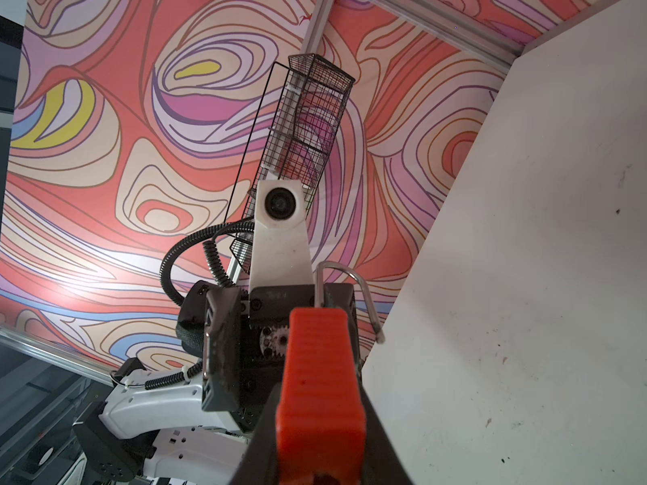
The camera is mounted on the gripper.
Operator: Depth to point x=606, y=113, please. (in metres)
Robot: 0.30 m
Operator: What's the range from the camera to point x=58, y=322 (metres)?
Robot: 0.69 m
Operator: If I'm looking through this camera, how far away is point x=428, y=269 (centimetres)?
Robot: 53 cm
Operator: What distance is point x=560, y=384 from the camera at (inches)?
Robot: 10 in
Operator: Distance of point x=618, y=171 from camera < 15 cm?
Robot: no
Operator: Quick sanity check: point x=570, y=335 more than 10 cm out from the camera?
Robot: yes
